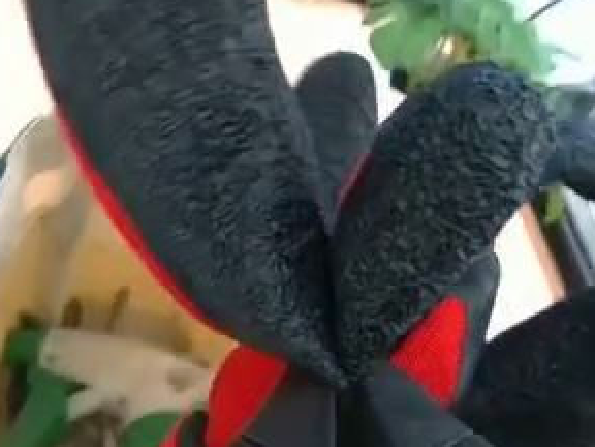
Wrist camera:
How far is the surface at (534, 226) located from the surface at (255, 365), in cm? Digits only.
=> 44.6
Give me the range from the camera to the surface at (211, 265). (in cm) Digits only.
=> 9.0
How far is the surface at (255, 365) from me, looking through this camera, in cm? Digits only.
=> 9.8
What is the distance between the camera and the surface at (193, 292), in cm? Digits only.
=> 9.2
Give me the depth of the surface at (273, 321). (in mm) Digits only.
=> 89
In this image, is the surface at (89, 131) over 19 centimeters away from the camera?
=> No.
